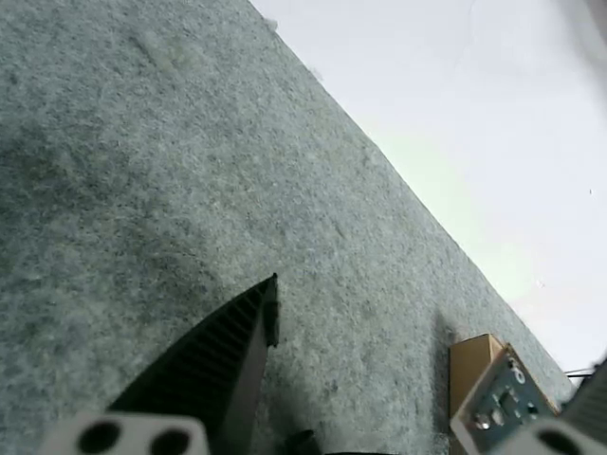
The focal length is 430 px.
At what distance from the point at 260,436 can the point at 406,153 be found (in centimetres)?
36.9

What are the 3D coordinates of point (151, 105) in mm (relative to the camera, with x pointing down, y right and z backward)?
(-74, -93, -262)

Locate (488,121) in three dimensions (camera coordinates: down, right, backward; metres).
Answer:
(-0.112, 0.198, -0.458)

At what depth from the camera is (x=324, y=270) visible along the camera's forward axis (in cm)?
31.6

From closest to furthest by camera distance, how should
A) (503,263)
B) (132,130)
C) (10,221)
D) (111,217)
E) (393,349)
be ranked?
(10,221) < (111,217) < (132,130) < (393,349) < (503,263)

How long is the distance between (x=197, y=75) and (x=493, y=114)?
0.310 metres

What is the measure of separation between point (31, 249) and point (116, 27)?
0.545ft

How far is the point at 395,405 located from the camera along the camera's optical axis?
1.009 feet

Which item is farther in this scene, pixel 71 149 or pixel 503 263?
pixel 503 263

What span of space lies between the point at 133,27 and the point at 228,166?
11.0 cm

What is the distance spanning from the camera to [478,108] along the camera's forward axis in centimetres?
45.1

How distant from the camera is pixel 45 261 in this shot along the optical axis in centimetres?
17.7

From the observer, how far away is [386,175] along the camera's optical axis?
1.581 ft

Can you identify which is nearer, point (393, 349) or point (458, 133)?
point (393, 349)

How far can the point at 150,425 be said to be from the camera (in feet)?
0.245

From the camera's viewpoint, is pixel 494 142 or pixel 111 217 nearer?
pixel 111 217

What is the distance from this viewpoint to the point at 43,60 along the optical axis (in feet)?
0.719

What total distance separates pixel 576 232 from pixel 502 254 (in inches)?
3.47

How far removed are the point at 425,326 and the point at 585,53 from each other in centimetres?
29.7

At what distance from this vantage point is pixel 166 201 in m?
0.237

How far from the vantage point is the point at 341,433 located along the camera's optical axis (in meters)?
0.257

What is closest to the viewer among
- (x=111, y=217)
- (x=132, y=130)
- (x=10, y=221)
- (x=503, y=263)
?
(x=10, y=221)

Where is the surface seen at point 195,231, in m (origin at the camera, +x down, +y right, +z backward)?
(0.003, -0.061, -0.243)
